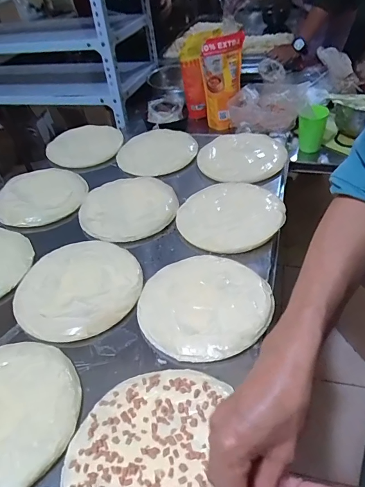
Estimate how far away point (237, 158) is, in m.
0.83
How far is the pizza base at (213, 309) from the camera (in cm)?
54.7
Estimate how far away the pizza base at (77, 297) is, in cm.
59.8
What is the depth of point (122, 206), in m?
0.75
